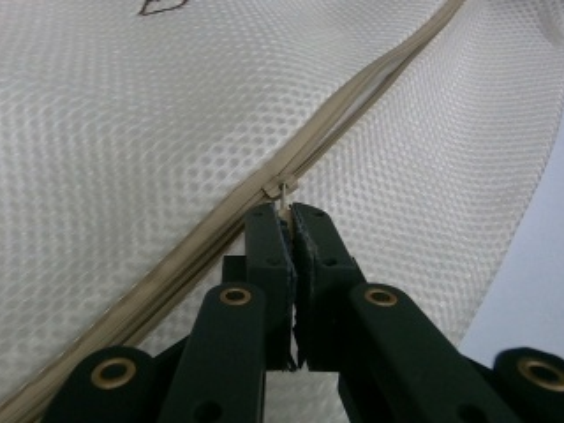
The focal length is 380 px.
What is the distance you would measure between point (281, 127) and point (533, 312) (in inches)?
5.14

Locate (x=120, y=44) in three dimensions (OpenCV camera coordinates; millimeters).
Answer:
(-68, -70, 155)

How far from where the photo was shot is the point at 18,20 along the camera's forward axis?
5.68 inches

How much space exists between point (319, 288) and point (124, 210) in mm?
60

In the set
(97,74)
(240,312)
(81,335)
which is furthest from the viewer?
(97,74)

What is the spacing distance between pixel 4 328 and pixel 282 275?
0.069m

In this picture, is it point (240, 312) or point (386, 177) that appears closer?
point (240, 312)

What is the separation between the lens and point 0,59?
123 mm

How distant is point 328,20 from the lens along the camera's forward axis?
0.616ft

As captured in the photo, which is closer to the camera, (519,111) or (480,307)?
(480,307)

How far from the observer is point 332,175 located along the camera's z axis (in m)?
0.135

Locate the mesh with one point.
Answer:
[53,133]

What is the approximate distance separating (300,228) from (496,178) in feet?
0.416

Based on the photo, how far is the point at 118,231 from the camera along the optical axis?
100 mm

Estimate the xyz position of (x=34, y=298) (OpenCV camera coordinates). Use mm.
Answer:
(-61, 22, 90)

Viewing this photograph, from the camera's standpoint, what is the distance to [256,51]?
0.510 ft

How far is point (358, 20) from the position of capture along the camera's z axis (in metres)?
0.189

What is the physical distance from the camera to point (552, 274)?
179 millimetres
